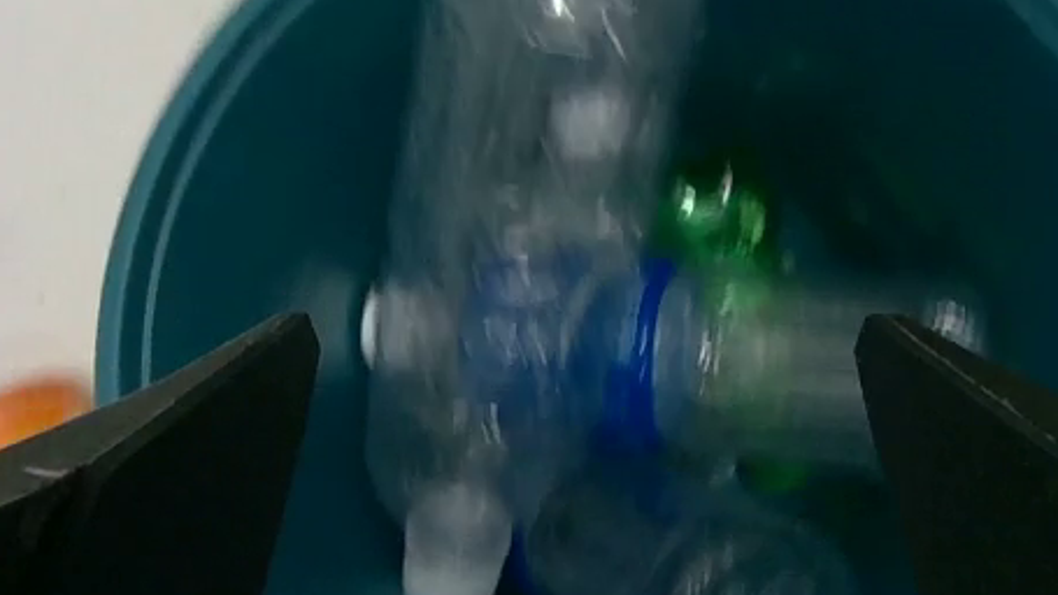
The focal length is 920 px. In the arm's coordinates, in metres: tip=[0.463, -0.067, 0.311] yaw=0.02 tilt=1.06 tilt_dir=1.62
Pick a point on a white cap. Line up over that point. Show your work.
White cap: pixel (456, 531)
Spot straight below the gripper: (614, 362)
Offset right in the picture ≈ -0.042 m
Offset up in the picture ≈ -0.046 m
Picture right, in the arm's axes = (cos(yaw), sin(yaw)) = (cos(0.02), sin(0.02)) = (1.000, 0.020)
Picture up, in the arm's axes = (-sin(yaw), cos(yaw)) = (-0.020, 1.000)
Move = offset right × picture right + offset up × picture up = -0.042 × (1.000, 0.020) + (-0.046) × (-0.020, 1.000) = (-0.041, -0.047) m
Target = tip + move = (0.463, -0.067) + (-0.041, -0.047) = (0.422, -0.114) m
Length of the move = √((-0.041)² + (-0.047)²) = 0.062 m
Already lined up (within 0.02 m)? 0.062 ≥ 0.02, so no
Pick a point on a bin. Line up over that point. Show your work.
Bin: pixel (891, 33)
Spot straight below the gripper: (614, 362)
Offset right in the picture ≈ 0.083 m
Offset up in the picture ≈ 0.090 m
Picture right, in the arm's axes = (cos(yaw), sin(yaw)) = (cos(0.02), sin(0.02)) = (1.000, 0.020)
Picture up, in the arm's axes = (-sin(yaw), cos(yaw)) = (-0.020, 1.000)
Move = offset right × picture right + offset up × picture up = 0.083 × (1.000, 0.020) + 0.090 × (-0.020, 1.000) = (0.081, 0.092) m
Target = tip + move = (0.463, -0.067) + (0.081, 0.092) = (0.544, 0.025) m
Length of the move = √(0.081² + 0.092²) = 0.123 m
Already lined up (within 0.02 m)? 0.123 ≥ 0.02, so no
